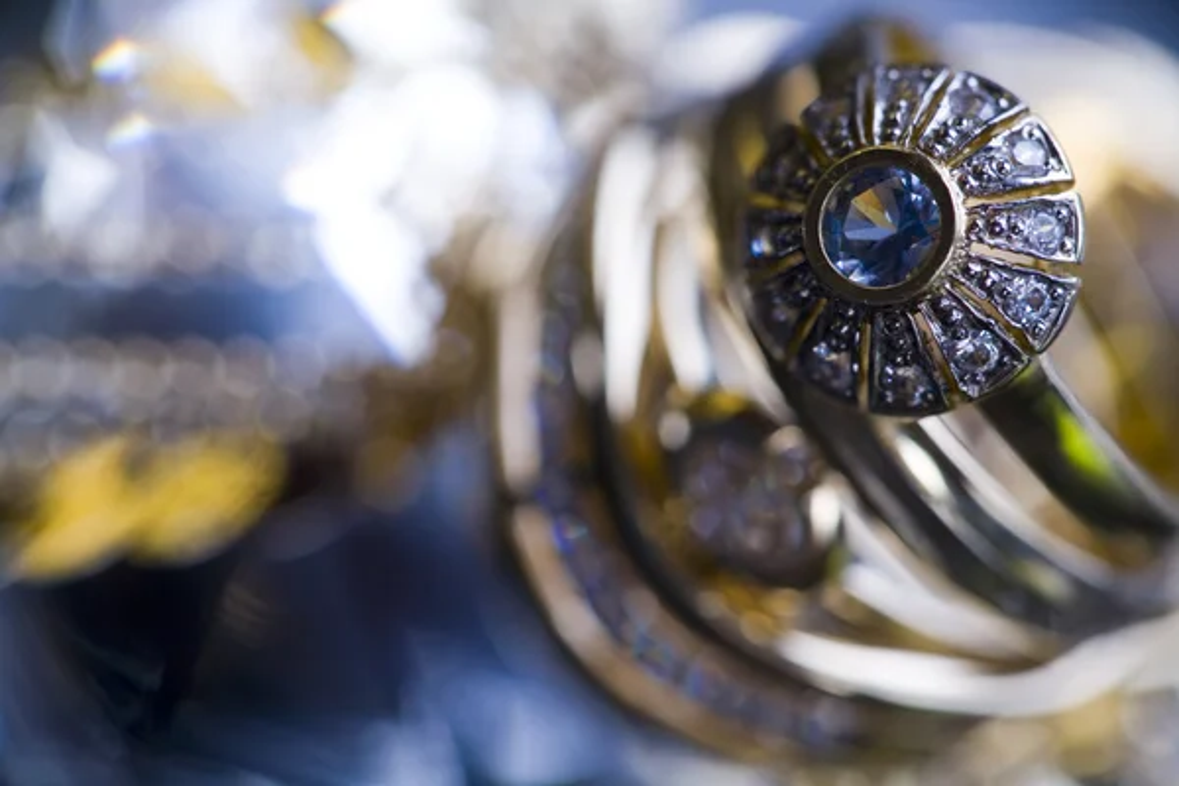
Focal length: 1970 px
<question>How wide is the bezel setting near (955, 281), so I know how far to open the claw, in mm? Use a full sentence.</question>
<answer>The estimated width of the bezel setting near (955, 281) is 11 millimeters.</answer>
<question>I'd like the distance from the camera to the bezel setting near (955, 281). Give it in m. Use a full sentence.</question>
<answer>The bezel setting near (955, 281) sits 0.062 meters from the camera.</answer>
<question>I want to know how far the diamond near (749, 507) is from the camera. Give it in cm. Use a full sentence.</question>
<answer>The diamond near (749, 507) is at a depth of 7.4 centimeters.</answer>
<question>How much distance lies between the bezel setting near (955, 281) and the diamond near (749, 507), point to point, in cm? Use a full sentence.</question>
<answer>The distance from the bezel setting near (955, 281) to the diamond near (749, 507) is 1.5 centimeters.</answer>
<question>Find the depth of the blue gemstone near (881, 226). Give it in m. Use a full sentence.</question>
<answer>The blue gemstone near (881, 226) appears at a camera distance of 0.062 meters.</answer>
